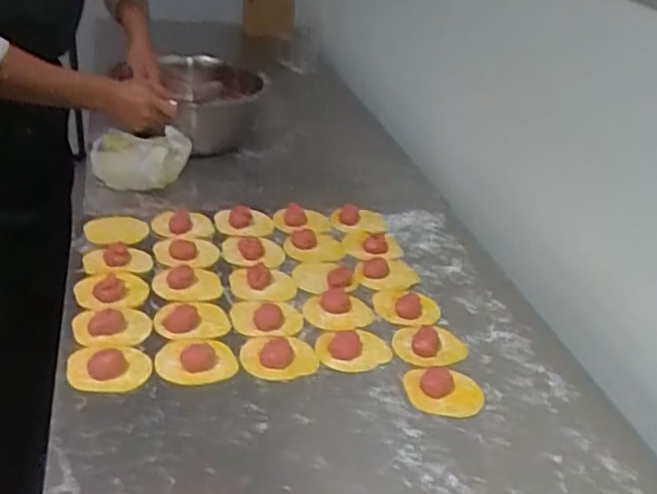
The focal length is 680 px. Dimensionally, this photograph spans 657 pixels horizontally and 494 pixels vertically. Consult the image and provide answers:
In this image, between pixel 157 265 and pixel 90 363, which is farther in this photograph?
pixel 157 265

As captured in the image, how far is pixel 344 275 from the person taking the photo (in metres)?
0.926

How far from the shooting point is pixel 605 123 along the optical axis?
95.4 cm

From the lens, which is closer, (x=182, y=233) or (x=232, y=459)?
(x=232, y=459)

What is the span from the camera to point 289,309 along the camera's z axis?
853 millimetres

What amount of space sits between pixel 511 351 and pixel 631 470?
18.9 cm

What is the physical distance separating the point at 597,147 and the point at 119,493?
776 mm

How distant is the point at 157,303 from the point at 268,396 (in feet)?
0.709

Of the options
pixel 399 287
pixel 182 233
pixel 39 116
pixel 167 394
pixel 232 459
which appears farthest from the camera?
pixel 39 116

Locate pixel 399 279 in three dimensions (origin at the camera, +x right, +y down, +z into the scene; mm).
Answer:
(95, 44, 920)

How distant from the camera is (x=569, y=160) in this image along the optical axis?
1.015m

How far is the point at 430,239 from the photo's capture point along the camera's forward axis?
1015 millimetres

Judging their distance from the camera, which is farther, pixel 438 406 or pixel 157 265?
pixel 157 265

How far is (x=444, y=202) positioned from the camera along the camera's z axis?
3.804 feet

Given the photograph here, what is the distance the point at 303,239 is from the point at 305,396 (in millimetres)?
307

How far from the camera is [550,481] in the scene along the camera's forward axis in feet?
2.154

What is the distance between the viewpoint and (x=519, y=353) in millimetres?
827

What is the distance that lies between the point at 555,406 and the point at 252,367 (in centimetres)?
34.0

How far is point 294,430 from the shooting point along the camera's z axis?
0.701 meters

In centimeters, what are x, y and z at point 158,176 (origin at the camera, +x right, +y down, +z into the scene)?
(-27.2, -11.3, 109.2)

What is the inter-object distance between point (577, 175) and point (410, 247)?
0.290 metres

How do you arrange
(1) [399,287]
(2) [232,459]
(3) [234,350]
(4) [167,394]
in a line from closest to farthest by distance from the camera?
1. (2) [232,459]
2. (4) [167,394]
3. (3) [234,350]
4. (1) [399,287]

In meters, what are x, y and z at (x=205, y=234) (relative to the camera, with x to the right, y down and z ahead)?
(-0.185, -0.018, 1.026)
